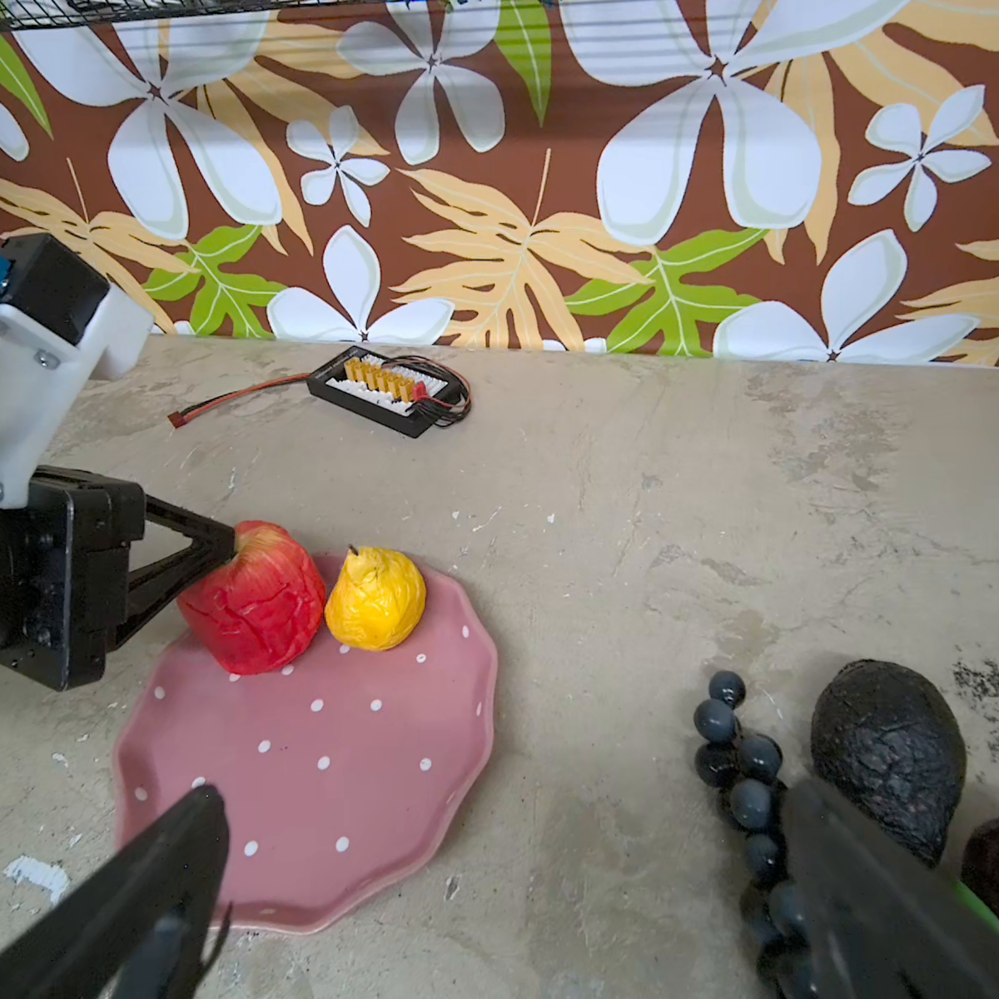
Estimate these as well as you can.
the yellow pear offset left or right of the jaws: left: 0.069 m
left/right shift for the dark avocado: right: 0.163 m
sideways alignment to the red apple: left: 0.125 m
fingertip plane to the red apple: 0.170 m
the yellow pear along-axis distance ahead of gripper: 0.188 m
